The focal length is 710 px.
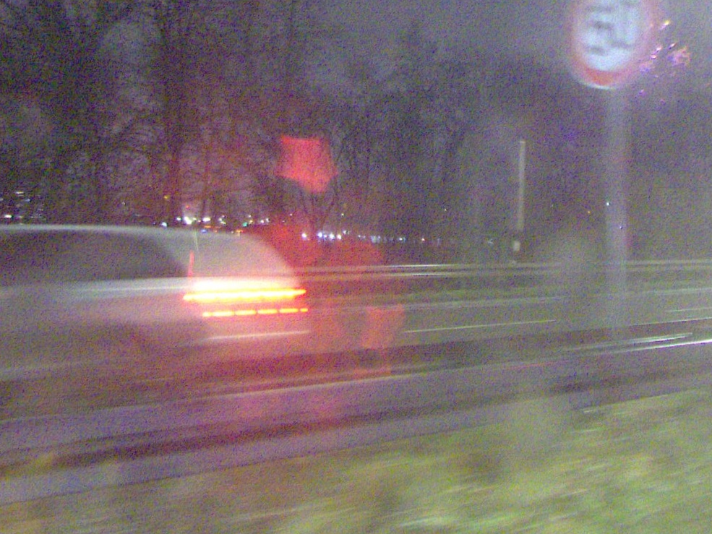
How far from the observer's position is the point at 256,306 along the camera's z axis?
245 inches

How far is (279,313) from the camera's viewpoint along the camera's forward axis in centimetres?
631

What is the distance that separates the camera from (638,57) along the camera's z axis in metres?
4.12

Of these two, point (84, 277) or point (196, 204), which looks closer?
point (84, 277)

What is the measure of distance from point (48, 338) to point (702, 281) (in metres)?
18.9

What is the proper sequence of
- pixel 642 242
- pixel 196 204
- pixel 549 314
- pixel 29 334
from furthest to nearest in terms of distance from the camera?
pixel 642 242 > pixel 196 204 > pixel 549 314 > pixel 29 334

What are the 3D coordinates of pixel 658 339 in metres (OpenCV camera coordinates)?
(1.90, 0.44, 4.33)

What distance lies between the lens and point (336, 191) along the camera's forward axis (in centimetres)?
1877

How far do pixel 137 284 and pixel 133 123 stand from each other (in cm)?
2475

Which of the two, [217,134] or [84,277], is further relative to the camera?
[217,134]

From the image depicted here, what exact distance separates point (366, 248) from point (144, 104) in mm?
10522

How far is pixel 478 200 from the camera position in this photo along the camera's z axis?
18.7 m

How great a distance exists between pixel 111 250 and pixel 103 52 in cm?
2596

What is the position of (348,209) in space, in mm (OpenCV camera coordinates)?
(-169, -1540, 19961)

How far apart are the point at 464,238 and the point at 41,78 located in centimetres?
1447

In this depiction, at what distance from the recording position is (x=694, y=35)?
12.8ft

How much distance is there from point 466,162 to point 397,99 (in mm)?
28433

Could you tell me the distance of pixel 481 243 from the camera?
59.4 ft

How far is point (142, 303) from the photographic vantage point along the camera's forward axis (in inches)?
229

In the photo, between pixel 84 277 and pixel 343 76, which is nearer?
pixel 84 277

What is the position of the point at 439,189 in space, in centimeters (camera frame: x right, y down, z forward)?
(211, -187, 1769)

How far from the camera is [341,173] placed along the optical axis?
1882cm

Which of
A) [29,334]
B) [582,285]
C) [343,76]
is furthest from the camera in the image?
[343,76]
